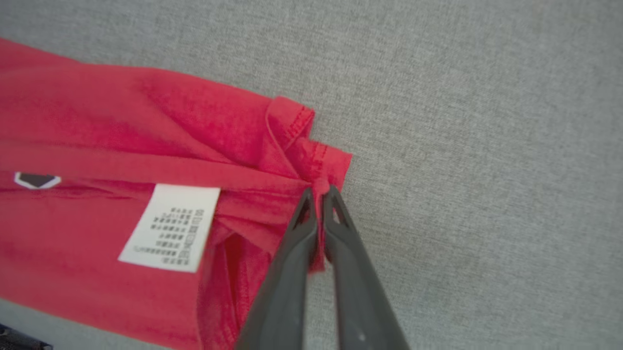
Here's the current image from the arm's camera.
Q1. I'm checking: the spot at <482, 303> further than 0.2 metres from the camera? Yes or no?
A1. No.

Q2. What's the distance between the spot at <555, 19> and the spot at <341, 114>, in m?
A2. 0.129

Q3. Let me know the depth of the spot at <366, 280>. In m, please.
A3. 0.063

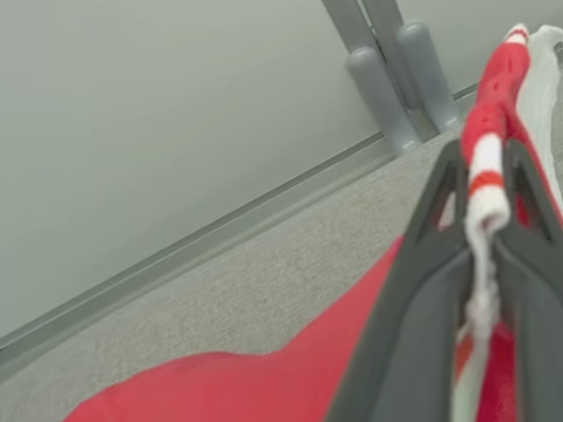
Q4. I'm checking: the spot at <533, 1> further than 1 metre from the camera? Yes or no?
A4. No.

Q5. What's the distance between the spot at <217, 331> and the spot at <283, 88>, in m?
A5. 0.337

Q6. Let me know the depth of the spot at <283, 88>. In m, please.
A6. 0.677

